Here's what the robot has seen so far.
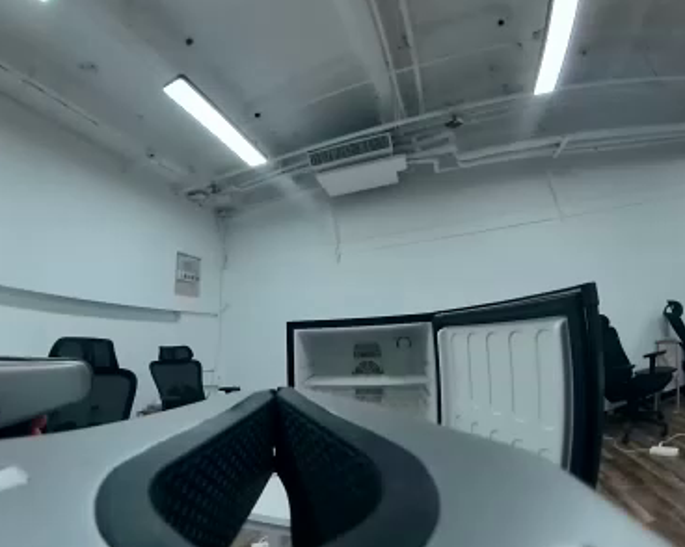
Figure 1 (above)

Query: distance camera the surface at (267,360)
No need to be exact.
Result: 3.8 metres
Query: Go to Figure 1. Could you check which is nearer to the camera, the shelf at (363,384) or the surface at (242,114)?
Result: The shelf at (363,384)
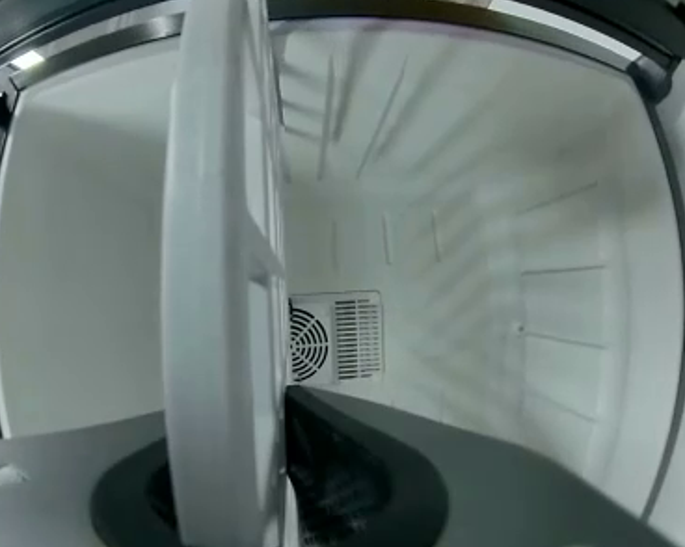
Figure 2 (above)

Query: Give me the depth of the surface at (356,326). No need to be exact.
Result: 0.3 metres
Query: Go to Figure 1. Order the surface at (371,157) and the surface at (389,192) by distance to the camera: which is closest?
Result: The surface at (371,157)
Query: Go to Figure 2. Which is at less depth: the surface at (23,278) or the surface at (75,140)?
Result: The surface at (23,278)
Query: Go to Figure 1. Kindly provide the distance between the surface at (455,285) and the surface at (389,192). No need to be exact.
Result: 1.4 metres
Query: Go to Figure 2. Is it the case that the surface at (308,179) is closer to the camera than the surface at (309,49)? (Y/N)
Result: N
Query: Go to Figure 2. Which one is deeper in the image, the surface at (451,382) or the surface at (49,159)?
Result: The surface at (451,382)
